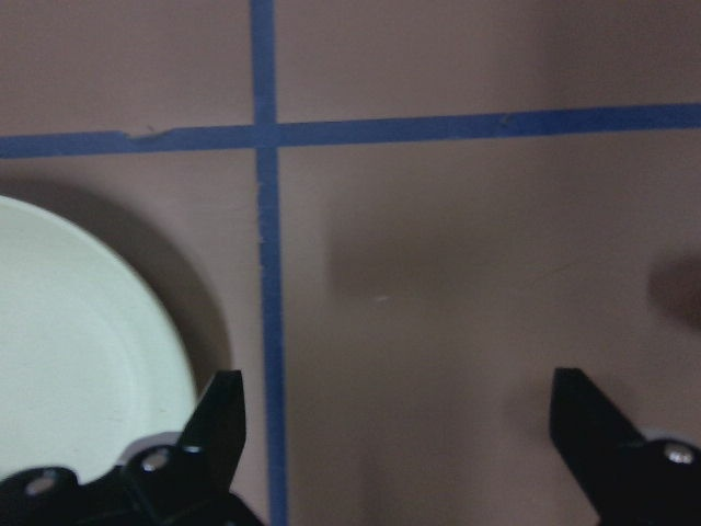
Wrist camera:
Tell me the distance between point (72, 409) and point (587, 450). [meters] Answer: 0.229 m
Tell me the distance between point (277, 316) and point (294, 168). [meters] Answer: 0.067 m
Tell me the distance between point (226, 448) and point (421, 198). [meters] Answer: 0.132 m
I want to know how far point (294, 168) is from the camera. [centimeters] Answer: 21.9 cm
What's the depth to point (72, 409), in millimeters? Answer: 244 mm
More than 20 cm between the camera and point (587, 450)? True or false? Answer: false
